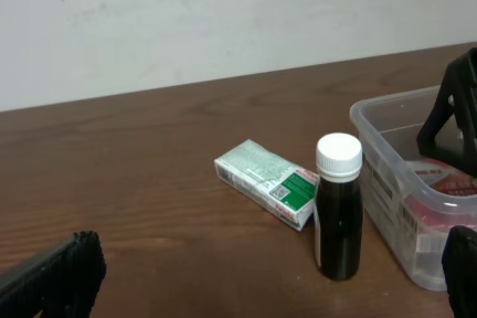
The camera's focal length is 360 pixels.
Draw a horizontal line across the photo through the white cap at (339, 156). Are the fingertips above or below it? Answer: below
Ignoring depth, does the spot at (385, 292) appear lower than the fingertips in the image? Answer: yes
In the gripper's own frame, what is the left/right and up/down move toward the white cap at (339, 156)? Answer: 4.7 centimetres right, then 4.7 centimetres down
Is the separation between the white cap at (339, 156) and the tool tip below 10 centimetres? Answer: no
